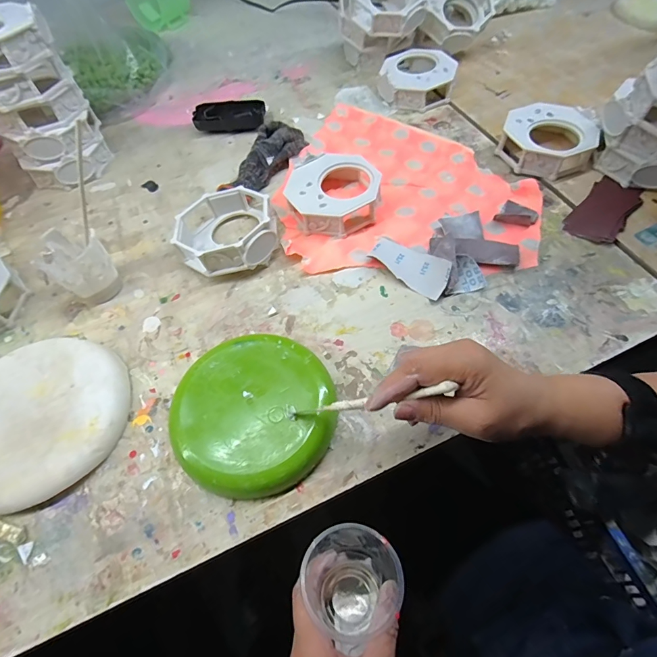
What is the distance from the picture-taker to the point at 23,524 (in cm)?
32.8

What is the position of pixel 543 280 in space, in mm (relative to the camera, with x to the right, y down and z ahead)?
(241, -54, 434)

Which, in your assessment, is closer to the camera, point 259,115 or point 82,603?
point 82,603

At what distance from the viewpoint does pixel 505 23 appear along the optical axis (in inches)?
28.21

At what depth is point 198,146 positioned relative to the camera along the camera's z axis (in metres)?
0.603

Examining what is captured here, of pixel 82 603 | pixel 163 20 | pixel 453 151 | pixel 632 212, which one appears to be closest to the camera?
pixel 82 603

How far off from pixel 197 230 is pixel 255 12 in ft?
2.099

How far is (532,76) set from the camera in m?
0.646

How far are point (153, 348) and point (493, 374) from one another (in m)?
0.336

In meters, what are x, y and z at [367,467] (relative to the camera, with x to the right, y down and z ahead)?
(0.034, 0.121, 0.339)

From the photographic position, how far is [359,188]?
0.528 meters

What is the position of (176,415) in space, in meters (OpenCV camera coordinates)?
(-0.137, 0.078, 0.349)

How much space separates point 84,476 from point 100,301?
0.199m

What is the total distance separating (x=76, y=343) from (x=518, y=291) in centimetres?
47.0

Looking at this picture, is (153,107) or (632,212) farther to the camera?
(153,107)

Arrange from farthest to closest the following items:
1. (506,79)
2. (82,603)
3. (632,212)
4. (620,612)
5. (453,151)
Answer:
(506,79), (453,151), (632,212), (620,612), (82,603)

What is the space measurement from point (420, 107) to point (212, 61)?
418mm

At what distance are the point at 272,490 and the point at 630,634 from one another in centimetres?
33.0

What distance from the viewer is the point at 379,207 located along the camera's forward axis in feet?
1.660

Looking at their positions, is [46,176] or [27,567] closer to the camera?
[27,567]

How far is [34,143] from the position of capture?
51.4 cm

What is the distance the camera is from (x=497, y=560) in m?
0.543

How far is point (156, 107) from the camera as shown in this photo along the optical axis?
0.663 metres
